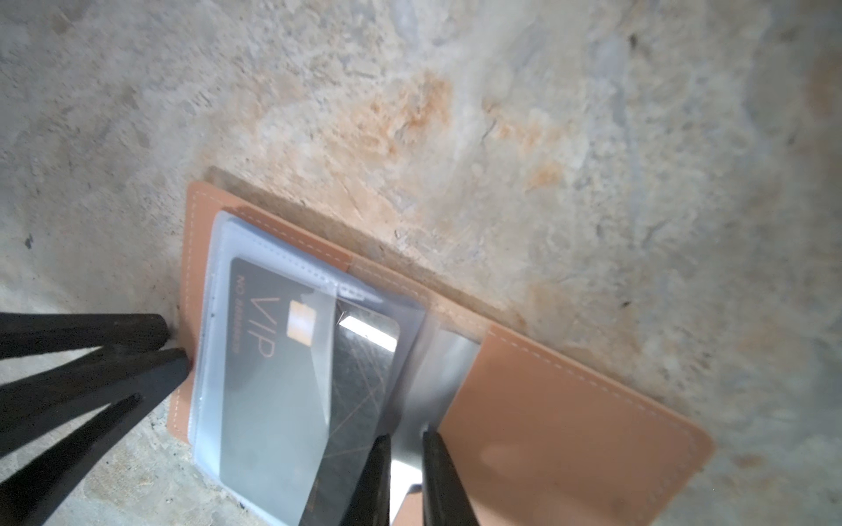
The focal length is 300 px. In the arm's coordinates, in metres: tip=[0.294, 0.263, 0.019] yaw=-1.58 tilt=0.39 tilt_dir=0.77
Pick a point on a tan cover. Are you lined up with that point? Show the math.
Tan cover: pixel (565, 448)
Spot straight below the gripper: (413, 437)
Error right in the image ≈ 0.046 m
Error up in the image ≈ 0.005 m, after correcting for the viewing angle (in raw pixels, the point is below the landing spot)
Image right, in the arm's axes = (cos(yaw), sin(yaw)) = (cos(-1.58), sin(-1.58)) = (-0.009, -1.000)
Image up, in the arm's axes = (-sin(yaw), cos(yaw)) = (1.000, -0.009)
Move = error right · image right + error up · image up = 0.046 · (-0.009, -1.000) + 0.005 · (1.000, -0.009) = (0.005, -0.046) m
New position = tip + move = (0.294, 0.263) + (0.005, -0.046) = (0.299, 0.217) m
Distance to move = √(0.005² + (-0.046)²) = 0.046 m
Lined up (within 0.02 m)? 0.046 ≥ 0.02, so no
